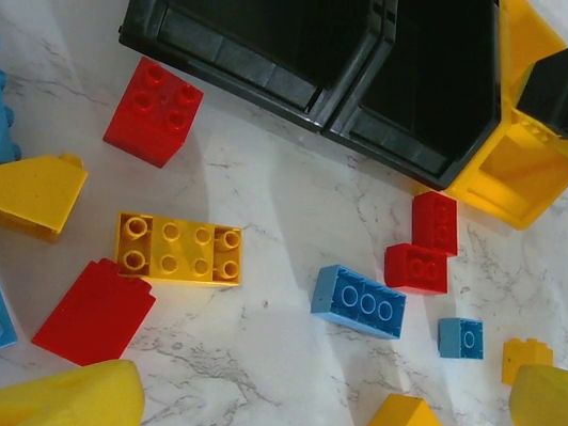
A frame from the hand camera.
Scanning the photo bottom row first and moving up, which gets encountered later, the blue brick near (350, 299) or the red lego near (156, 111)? the red lego
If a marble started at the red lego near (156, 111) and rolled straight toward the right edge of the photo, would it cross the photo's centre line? yes
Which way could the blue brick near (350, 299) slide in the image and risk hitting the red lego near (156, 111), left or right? left
